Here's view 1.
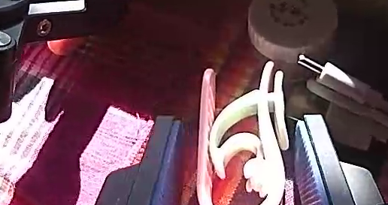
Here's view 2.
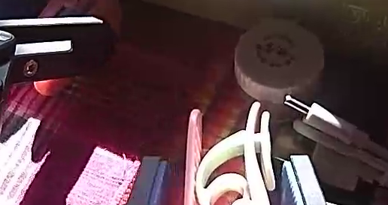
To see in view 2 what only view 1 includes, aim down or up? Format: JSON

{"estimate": "down"}

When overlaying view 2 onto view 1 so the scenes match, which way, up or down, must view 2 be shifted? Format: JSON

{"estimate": "up"}

